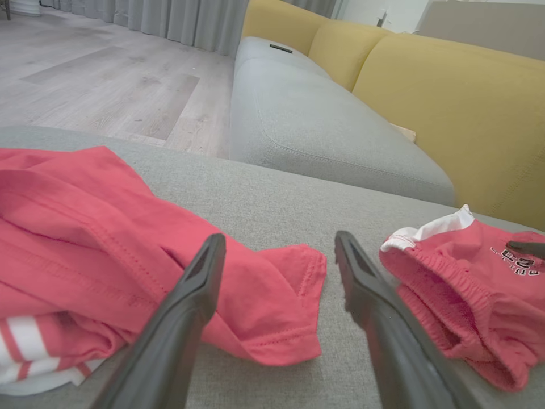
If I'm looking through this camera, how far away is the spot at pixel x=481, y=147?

728 millimeters

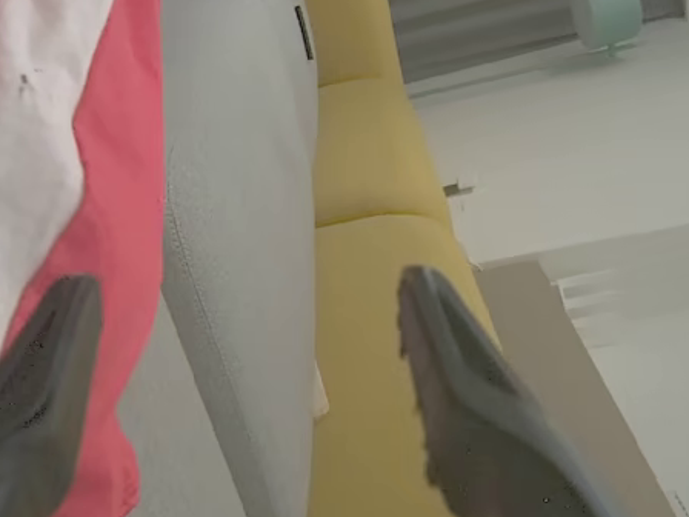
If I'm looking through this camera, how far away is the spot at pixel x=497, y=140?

2936 millimeters

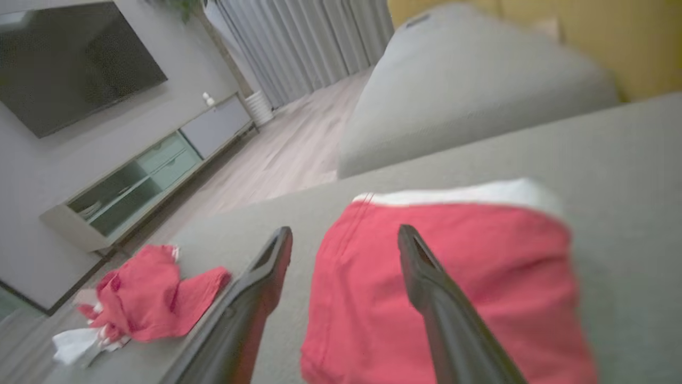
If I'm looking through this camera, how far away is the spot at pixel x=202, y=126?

2403 millimeters

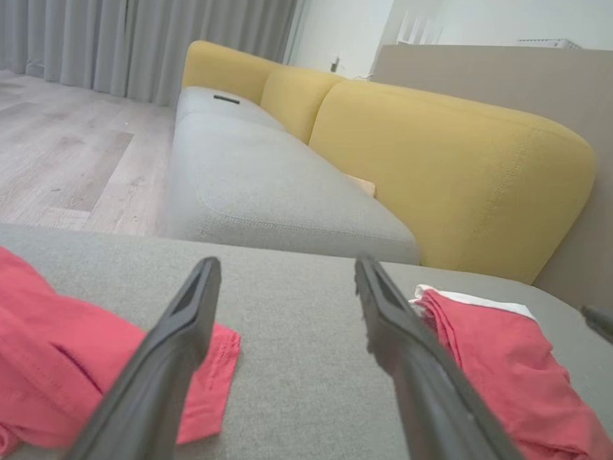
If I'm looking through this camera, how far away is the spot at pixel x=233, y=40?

3348 millimeters

